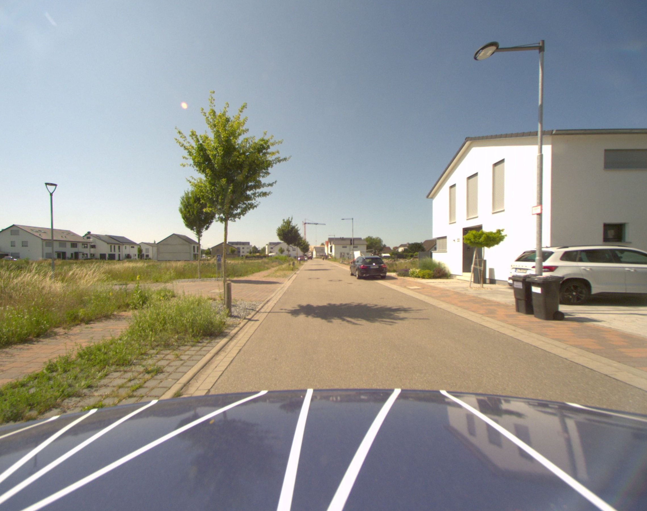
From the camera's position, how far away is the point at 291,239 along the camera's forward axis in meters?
28.1

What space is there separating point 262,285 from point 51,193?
1277 cm

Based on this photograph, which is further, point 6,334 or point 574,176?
point 574,176

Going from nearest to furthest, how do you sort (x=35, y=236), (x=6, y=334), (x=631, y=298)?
(x=6, y=334) → (x=631, y=298) → (x=35, y=236)

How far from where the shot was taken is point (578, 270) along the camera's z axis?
7.24 m

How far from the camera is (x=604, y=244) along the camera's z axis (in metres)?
9.73

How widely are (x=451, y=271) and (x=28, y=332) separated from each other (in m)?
17.7

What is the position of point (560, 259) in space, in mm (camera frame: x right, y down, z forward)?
(6449, 122, 7443)

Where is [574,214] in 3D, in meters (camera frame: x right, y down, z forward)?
(8.79, -1.44, 9.61)

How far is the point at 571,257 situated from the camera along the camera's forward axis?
24.4 feet

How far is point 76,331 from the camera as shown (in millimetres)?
5218

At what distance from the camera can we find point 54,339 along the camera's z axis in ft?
15.5

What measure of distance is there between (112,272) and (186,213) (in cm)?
663

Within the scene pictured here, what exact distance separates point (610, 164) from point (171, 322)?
14.6 m

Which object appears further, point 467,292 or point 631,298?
point 467,292

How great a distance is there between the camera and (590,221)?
31.6 ft

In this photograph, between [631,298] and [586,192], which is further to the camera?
[586,192]

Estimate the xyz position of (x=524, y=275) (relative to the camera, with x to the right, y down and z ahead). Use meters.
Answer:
(5.93, 0.60, 7.98)

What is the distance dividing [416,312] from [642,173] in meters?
9.85

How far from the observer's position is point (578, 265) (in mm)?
7390

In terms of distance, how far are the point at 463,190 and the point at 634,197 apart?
250 inches

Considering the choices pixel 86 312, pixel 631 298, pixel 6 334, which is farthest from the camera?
pixel 631 298

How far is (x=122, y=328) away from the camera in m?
5.59
